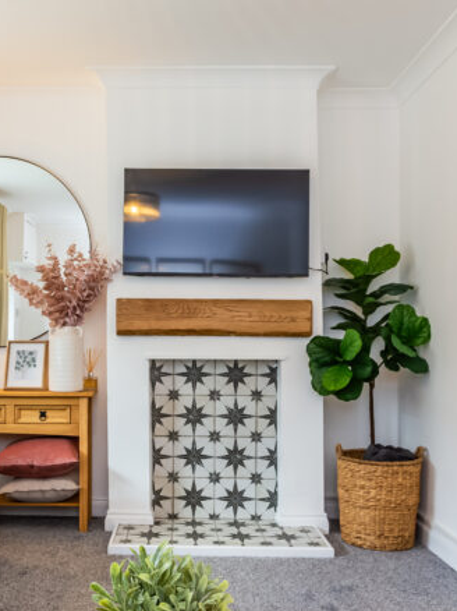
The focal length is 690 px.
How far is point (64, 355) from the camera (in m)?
3.68
